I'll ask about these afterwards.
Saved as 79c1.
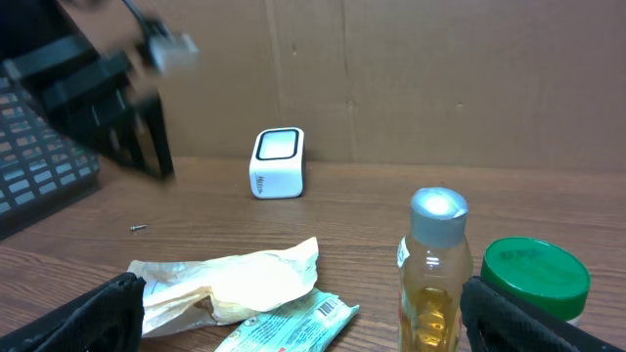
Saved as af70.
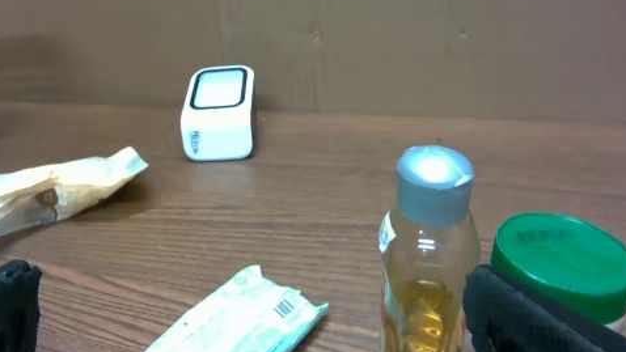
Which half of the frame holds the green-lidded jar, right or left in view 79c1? right
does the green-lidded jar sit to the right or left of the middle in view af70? right
